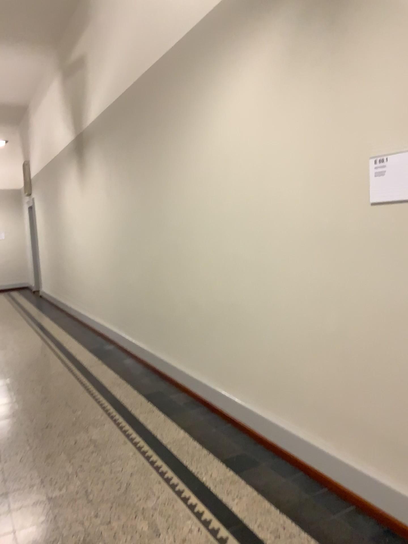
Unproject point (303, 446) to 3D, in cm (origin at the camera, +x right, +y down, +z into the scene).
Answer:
(59, 105, 262)

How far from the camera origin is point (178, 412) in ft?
12.1

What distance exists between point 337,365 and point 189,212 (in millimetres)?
1859

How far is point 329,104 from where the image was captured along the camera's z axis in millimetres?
2273

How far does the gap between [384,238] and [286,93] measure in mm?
1058

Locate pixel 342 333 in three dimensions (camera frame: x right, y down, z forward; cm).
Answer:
(72, 35, 233)

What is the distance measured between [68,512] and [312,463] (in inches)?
54.0

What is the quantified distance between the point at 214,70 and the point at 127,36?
77.0 inches

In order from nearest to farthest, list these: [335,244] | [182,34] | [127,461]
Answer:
[335,244] < [127,461] < [182,34]

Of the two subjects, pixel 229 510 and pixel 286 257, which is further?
pixel 286 257

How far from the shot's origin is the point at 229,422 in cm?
338

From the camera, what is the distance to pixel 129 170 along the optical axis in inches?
194

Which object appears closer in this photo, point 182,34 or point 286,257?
point 286,257

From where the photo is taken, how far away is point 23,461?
3033 millimetres

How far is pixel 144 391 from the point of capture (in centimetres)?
426

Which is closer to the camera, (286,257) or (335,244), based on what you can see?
(335,244)

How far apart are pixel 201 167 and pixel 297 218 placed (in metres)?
1.18

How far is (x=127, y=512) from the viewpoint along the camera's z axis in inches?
94.4

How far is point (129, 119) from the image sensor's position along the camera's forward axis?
16.0 feet

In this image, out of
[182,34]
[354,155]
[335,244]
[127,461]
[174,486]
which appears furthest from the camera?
[182,34]

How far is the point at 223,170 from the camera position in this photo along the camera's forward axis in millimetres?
3230

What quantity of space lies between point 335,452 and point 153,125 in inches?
127

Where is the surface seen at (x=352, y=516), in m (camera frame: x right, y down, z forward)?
(0.74, 1.24, 2.24)
